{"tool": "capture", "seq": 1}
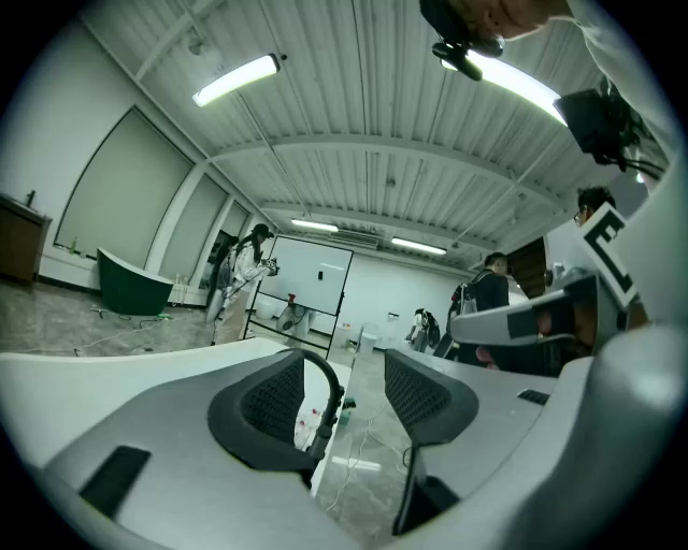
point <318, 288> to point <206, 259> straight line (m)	2.78
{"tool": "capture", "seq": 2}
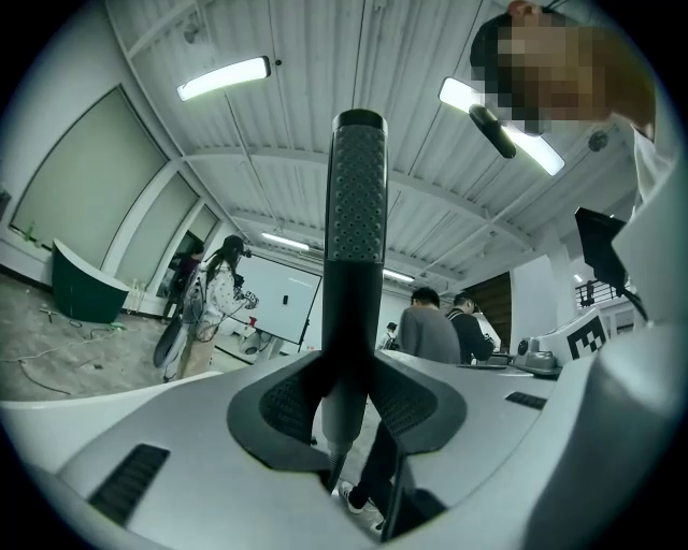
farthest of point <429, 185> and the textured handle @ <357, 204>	point <429, 185>
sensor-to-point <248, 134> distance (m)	1.67
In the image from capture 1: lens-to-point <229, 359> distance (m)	0.83
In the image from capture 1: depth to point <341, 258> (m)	2.50
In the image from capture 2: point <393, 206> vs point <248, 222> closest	point <393, 206>
